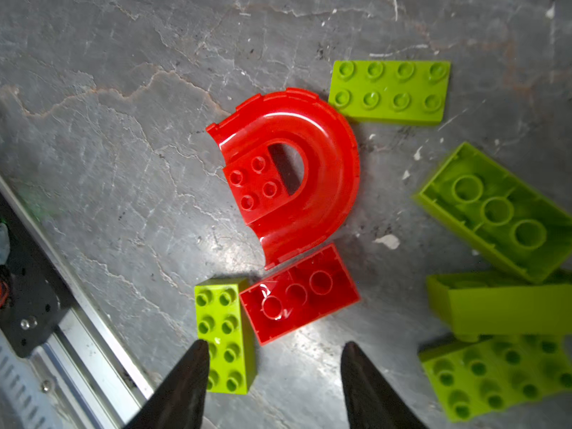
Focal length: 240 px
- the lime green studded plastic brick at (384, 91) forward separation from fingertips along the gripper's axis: 9.4 centimeters
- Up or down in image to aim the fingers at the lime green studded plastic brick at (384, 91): Up
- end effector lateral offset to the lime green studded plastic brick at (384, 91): 6.6 centimeters to the right
